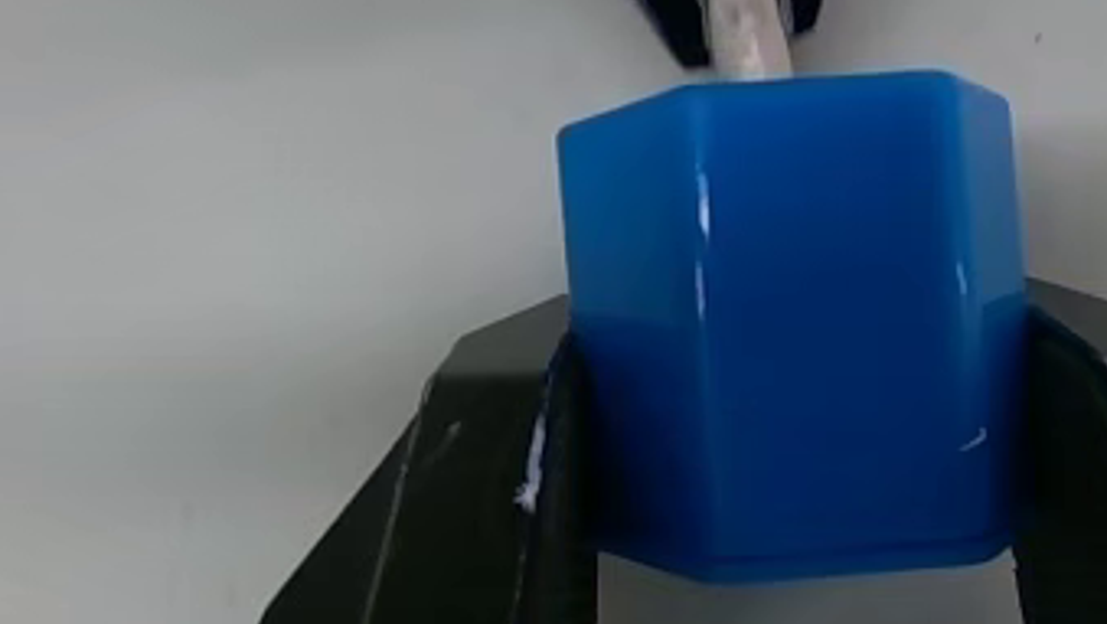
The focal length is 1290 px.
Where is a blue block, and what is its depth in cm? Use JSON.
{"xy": [788, 315], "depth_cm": 7.7}
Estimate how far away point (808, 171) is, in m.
0.078
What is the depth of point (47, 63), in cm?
10.6
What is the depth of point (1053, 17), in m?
0.104
